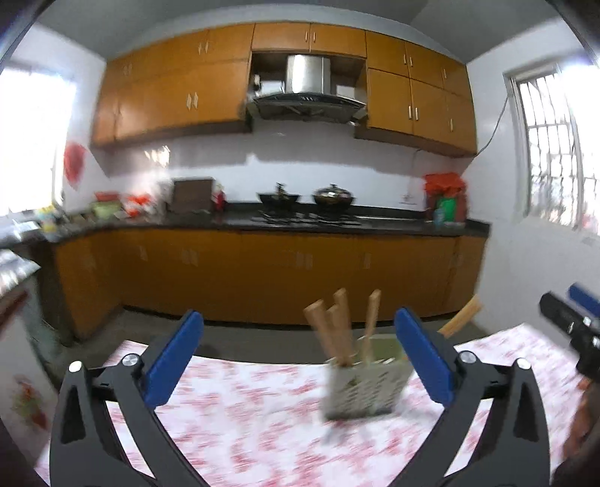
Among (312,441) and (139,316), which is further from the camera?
(139,316)

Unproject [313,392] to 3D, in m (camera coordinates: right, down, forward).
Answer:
(0.027, 0.279, 0.367)

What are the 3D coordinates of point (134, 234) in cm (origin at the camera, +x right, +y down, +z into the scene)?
(-120.5, -6.5, 137.6)

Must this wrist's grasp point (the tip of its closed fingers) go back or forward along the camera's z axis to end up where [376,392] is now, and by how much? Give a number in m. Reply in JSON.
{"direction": "forward", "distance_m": 0.155}

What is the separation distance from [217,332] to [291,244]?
0.834 meters

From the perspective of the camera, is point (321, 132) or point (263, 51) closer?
point (263, 51)

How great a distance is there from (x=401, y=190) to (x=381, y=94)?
90.0cm

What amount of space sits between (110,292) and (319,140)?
216.0cm

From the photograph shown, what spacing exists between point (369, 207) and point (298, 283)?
970 millimetres

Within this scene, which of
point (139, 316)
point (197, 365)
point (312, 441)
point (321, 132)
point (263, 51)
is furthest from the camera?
point (321, 132)

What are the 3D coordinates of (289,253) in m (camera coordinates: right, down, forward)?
(-0.062, 0.061, 1.454)

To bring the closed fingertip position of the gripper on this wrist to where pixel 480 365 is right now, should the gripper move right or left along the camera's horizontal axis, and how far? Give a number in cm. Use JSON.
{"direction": "right", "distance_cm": 6.7}

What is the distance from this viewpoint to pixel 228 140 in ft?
5.960

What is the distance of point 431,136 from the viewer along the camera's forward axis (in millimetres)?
1502

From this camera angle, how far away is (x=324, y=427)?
0.286m

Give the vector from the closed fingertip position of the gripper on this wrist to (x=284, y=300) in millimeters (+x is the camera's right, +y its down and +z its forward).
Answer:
(-102, 349, 1396)

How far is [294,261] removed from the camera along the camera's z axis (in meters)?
1.468

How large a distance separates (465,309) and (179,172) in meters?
2.215

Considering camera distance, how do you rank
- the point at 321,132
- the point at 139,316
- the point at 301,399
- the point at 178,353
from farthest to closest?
1. the point at 321,132
2. the point at 139,316
3. the point at 301,399
4. the point at 178,353

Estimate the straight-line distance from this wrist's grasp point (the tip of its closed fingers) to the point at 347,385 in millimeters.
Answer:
230

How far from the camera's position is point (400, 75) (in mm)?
1377

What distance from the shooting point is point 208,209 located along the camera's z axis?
1863 mm

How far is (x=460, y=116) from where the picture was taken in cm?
145.0

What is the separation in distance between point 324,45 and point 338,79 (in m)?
0.434

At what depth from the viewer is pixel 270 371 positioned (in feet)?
1.372

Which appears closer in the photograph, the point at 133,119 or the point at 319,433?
the point at 319,433

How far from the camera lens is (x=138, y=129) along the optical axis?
1393mm
